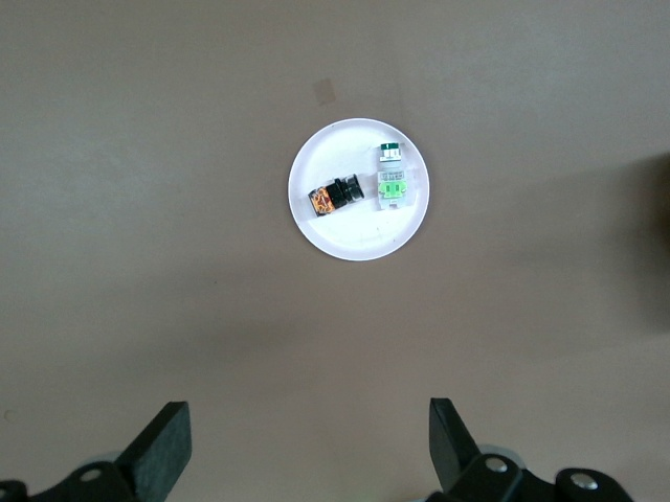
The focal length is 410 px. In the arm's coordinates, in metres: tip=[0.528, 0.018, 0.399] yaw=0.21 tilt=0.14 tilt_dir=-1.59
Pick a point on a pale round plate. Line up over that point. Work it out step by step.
Pale round plate: at (359, 232)
Where the gripper would land: (339, 235)
Error right in the image ≈ 0.027 m
Error up in the image ≈ 0.003 m
Image right, in the arm's axes = (cos(yaw), sin(yaw)) = (cos(0.21), sin(0.21)) = (0.978, 0.208)
Image up, in the arm's axes = (-sin(yaw), cos(yaw)) = (-0.208, 0.978)
Move = error right · image right + error up · image up = 0.027 · (0.978, 0.208) + 0.003 · (-0.208, 0.978) = (0.026, 0.009) m
New position = tip + move = (0.528, 0.018) + (0.026, 0.009) = (0.554, 0.027) m
Length of the move = √(0.026² + 0.009²) = 0.028 m
Lined up before moving (within 0.02 m)? 0.028 ≥ 0.02, so no
